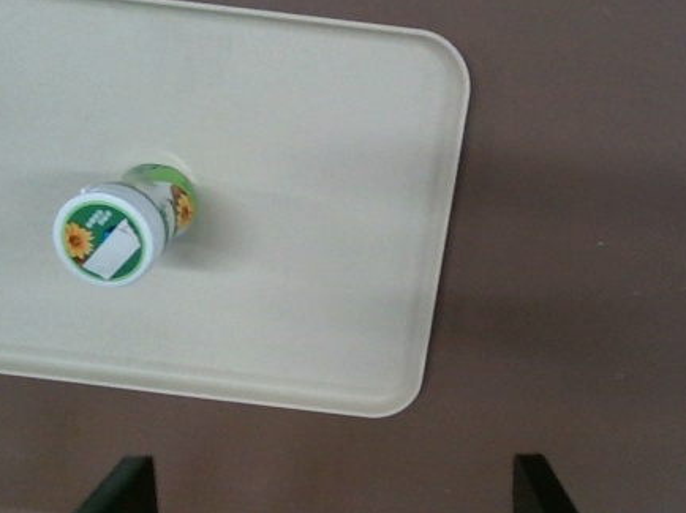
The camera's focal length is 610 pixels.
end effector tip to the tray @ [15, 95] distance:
34.9cm
